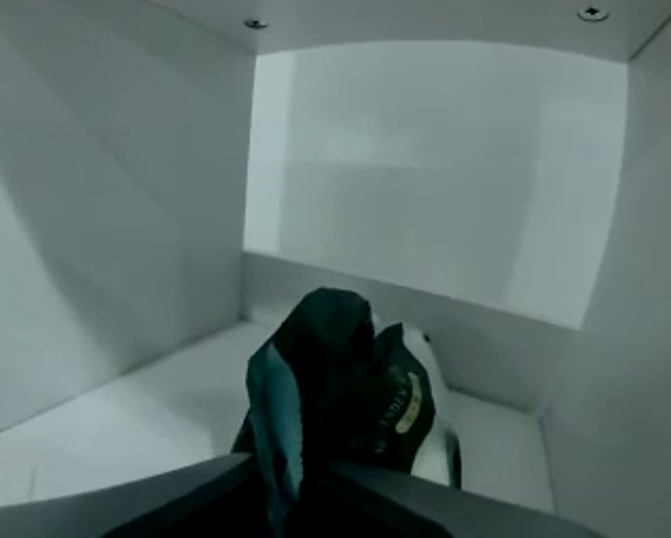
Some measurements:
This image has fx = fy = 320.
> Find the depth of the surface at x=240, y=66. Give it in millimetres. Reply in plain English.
The depth of the surface at x=240, y=66 is 216 mm.
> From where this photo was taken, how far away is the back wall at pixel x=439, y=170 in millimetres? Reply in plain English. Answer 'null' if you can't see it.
The z-distance from the camera to the back wall at pixel x=439, y=170 is 276 mm.
